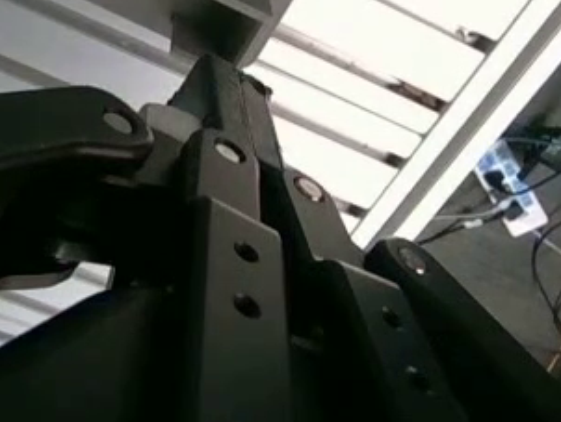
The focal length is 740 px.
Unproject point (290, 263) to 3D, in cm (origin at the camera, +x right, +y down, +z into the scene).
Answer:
(0.1, 0.8, 11.3)

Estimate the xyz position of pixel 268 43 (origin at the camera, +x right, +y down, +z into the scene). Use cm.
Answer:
(-0.6, -8.6, 37.4)

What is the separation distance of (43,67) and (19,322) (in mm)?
191

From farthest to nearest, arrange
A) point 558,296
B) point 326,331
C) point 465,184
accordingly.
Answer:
point 558,296, point 465,184, point 326,331

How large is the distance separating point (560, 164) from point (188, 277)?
1407 millimetres

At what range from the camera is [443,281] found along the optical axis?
122 mm

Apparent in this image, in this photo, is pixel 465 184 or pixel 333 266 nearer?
pixel 333 266

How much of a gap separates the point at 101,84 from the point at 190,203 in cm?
29.7

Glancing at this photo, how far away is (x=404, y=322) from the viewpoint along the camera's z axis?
100 mm

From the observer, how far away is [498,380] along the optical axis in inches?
4.18

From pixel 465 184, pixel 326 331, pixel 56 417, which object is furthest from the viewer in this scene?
pixel 465 184

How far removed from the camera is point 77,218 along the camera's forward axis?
0.105 m

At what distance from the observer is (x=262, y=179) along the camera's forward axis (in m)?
0.129

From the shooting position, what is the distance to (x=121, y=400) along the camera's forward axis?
73 mm

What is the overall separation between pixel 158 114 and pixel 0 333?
0.404 metres

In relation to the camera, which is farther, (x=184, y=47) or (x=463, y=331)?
(x=184, y=47)

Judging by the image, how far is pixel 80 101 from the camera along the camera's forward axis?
0.351ft

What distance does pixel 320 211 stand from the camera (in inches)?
4.86

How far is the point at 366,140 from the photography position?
0.415 meters

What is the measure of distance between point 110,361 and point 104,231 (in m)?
0.034

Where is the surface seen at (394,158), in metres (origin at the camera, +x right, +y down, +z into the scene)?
(0.063, -0.030, 0.426)

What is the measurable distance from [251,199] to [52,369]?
0.155 ft

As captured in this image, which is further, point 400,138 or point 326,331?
point 400,138
